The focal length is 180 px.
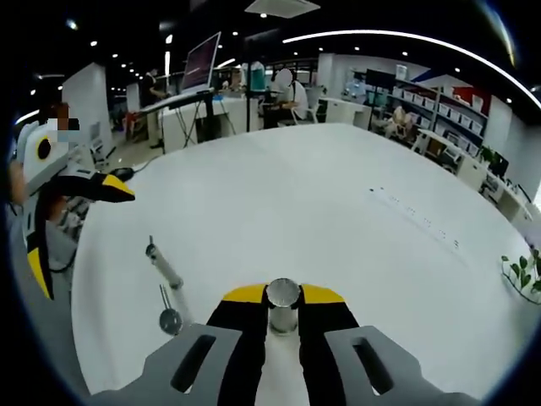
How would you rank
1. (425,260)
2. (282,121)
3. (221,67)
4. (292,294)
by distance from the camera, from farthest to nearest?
(221,67) > (282,121) > (425,260) > (292,294)

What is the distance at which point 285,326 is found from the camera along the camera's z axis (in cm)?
11.8

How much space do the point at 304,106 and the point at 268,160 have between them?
78.90 inches

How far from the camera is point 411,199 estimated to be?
1.052 ft

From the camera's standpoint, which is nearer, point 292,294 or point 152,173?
point 292,294

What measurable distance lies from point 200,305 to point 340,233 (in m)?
0.198

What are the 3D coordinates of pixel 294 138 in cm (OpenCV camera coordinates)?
(5.1, -23.2, 57.9)

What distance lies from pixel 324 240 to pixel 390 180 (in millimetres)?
287

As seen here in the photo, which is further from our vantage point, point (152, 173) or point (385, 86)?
point (385, 86)

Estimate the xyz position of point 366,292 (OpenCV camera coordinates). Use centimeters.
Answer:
(9.7, 9.6, 16.7)

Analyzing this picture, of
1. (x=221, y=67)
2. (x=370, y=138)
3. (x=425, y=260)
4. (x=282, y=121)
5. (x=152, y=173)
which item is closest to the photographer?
(x=425, y=260)

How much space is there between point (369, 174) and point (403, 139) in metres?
4.055

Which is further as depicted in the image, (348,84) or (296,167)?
(348,84)

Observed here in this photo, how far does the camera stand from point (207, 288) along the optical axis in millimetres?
168

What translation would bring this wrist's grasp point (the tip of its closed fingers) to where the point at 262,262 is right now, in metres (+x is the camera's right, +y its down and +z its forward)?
(-0.024, 0.003, 0.074)

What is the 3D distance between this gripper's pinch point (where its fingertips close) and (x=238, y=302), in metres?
0.053

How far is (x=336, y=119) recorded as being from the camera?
300.1 cm

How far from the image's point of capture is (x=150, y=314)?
0.421 ft

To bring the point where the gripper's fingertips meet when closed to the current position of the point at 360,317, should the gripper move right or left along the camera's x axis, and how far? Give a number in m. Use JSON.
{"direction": "right", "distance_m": 0.078}

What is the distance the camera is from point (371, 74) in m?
2.572

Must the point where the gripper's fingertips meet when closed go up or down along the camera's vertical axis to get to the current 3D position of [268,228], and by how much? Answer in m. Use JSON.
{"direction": "up", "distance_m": 0.031}

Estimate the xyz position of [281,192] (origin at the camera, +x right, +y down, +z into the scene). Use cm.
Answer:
(0.2, -2.5, 31.4)

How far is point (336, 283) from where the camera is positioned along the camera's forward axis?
178 millimetres

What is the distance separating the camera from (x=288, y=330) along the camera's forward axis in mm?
125

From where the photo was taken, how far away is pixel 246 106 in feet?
5.911

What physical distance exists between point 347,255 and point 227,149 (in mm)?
423

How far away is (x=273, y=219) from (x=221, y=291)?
5.03 inches
